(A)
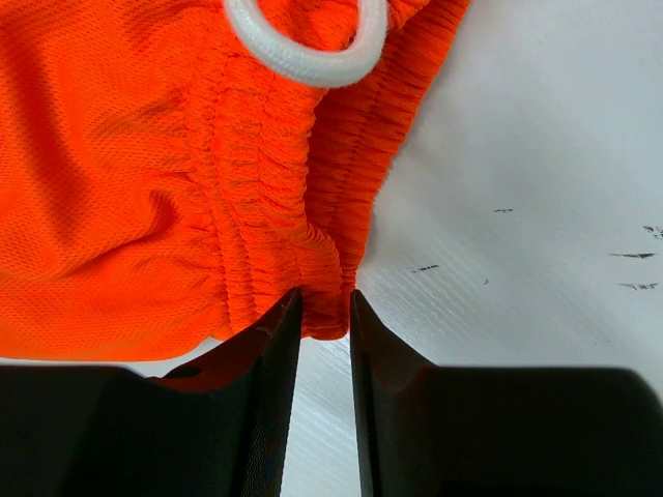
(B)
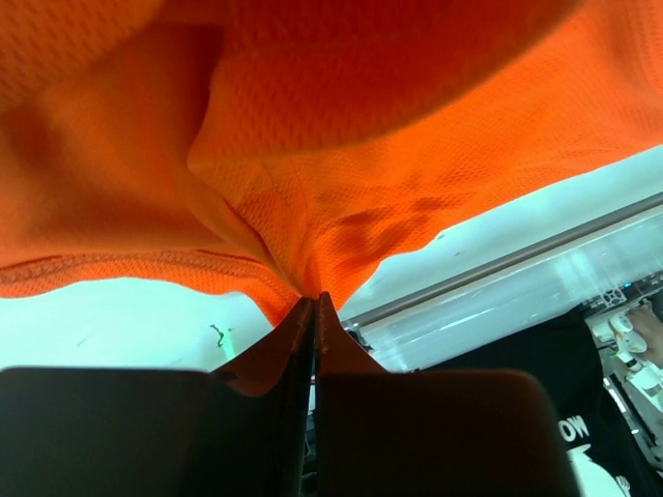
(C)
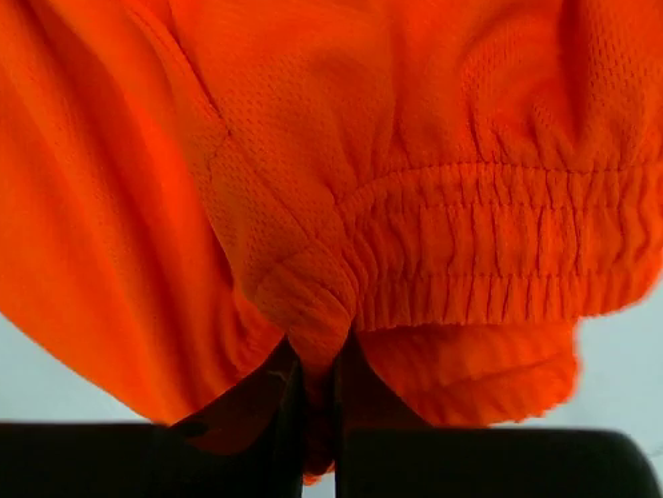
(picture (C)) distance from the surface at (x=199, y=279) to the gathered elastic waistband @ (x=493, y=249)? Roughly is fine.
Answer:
91 mm
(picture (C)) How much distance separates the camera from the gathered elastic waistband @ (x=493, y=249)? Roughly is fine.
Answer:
160 mm
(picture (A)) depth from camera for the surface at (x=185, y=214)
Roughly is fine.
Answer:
150 mm
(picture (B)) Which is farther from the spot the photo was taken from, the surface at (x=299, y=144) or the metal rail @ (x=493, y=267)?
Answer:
the metal rail @ (x=493, y=267)
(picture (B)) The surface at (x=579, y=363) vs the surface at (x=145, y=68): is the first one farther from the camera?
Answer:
yes
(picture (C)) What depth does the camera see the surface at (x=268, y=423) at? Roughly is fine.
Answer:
78 mm
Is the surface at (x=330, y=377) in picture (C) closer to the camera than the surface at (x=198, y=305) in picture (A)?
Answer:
yes
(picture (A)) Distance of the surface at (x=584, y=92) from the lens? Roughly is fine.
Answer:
136 mm
